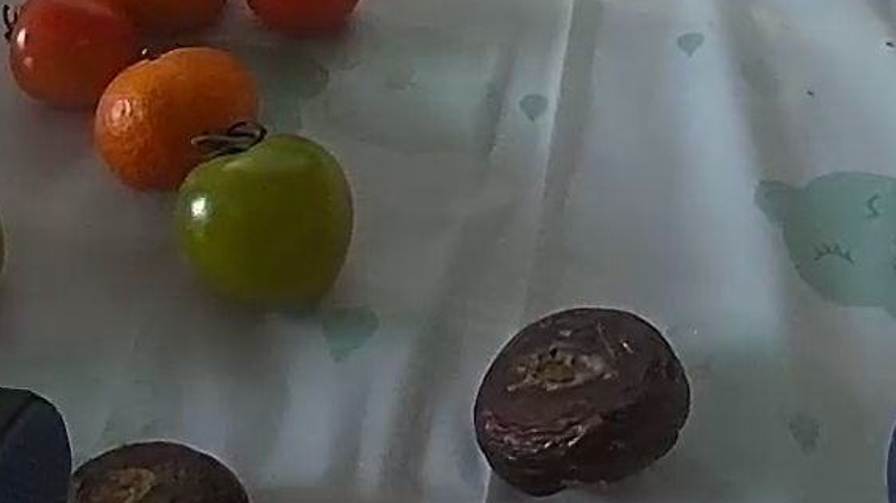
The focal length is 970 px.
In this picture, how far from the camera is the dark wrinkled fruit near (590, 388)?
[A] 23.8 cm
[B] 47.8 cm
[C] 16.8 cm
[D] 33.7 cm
[C] 16.8 cm

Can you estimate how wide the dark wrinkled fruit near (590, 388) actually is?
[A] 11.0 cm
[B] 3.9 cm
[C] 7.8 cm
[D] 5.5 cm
[B] 3.9 cm

